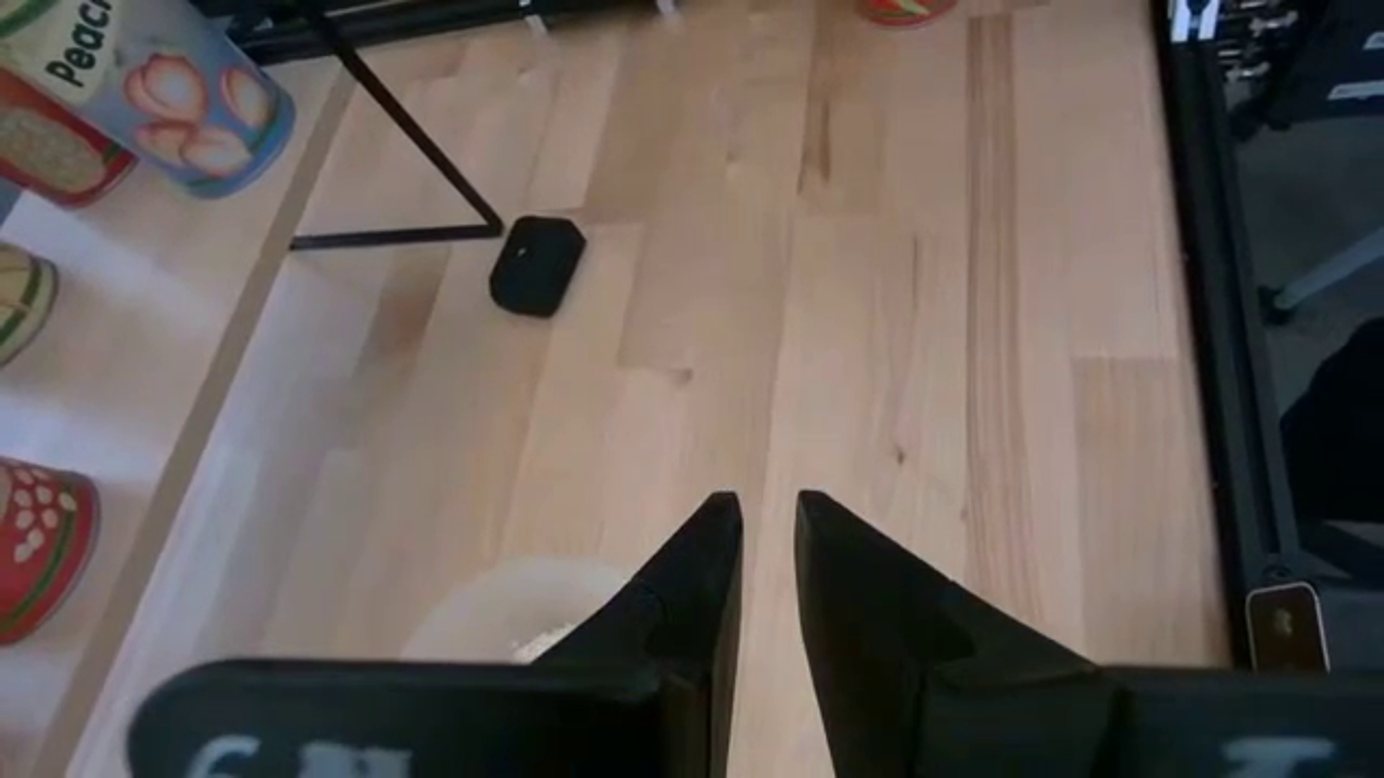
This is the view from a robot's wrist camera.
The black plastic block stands 0.026 m high.
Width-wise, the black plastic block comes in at 0.047 m.
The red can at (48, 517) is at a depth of 0.249 m.
